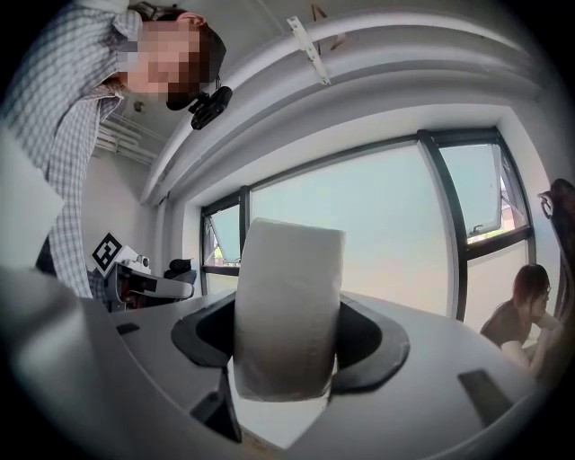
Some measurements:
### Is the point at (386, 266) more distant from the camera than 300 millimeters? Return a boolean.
true

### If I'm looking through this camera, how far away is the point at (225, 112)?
740 millimeters

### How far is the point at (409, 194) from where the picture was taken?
751 millimeters

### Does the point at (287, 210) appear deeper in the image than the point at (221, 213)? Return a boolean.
false

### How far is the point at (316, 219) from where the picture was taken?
1058 millimeters

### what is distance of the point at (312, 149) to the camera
915 millimeters

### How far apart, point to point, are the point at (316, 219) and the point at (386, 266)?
612 millimeters

